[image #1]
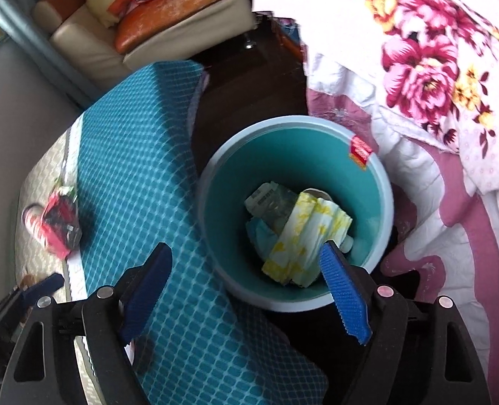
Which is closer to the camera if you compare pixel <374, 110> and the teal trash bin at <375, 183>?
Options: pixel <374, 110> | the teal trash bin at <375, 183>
the teal trash bin at <375, 183>

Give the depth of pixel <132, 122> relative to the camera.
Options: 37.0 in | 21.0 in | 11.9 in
11.9 in

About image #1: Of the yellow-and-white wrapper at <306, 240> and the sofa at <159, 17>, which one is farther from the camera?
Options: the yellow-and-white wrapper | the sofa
the sofa

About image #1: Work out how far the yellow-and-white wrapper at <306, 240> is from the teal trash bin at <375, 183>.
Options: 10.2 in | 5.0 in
5.0 in

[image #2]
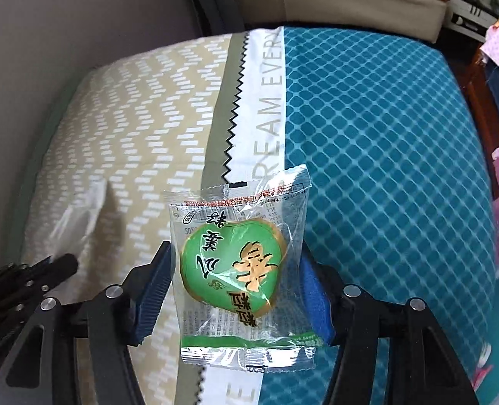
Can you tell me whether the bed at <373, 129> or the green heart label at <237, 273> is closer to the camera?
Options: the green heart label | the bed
the green heart label

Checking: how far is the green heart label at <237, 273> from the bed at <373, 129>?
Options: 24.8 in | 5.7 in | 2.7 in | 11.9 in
5.7 in

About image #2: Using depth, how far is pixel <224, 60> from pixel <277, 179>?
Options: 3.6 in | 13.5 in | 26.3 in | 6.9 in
6.9 in

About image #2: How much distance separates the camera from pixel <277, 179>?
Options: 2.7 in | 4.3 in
4.3 in

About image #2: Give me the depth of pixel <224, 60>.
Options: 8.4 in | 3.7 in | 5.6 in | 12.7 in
8.4 in

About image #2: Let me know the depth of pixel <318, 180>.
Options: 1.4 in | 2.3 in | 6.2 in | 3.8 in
6.2 in

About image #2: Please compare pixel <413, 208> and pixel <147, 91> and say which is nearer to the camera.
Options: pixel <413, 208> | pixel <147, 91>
pixel <413, 208>

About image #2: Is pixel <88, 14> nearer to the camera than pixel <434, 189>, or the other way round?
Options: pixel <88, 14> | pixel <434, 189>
pixel <434, 189>

